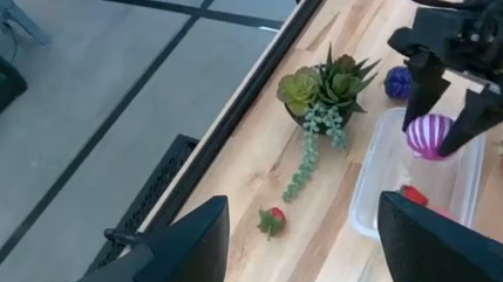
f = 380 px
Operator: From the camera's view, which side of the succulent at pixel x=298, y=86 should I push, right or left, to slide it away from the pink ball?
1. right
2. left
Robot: 1
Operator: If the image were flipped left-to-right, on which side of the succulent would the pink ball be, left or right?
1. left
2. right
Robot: 1
